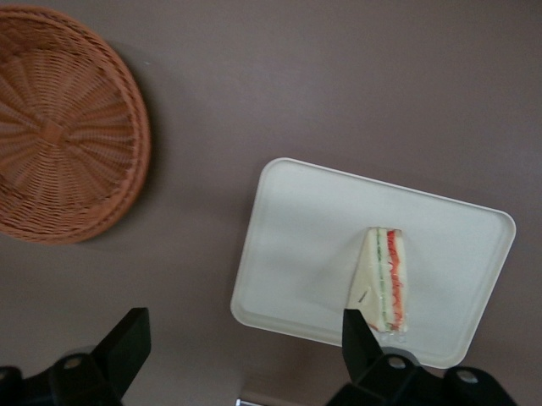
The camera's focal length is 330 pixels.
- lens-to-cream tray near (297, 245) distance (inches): 19.2
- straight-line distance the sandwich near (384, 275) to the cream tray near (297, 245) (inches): 5.1
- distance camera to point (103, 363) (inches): 4.4
